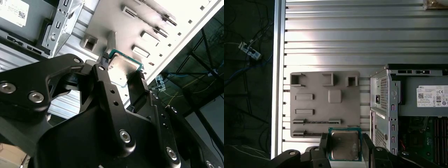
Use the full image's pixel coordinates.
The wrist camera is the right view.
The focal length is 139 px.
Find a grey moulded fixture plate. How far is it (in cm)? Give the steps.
Pixel: (325, 105)
Endpoints: (290, 104), (360, 104)
Apparent span = 360 - 290 = 70 px
Real span ≈ 21.8 cm
Distance from the camera = focal length · real span / apparent span = 139 · 21.8 / 70 = 43.3 cm
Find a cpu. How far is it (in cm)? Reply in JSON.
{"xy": [344, 145], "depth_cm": 15.1}
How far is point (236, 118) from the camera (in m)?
1.309
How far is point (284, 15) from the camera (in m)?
0.458
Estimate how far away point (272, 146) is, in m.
0.440
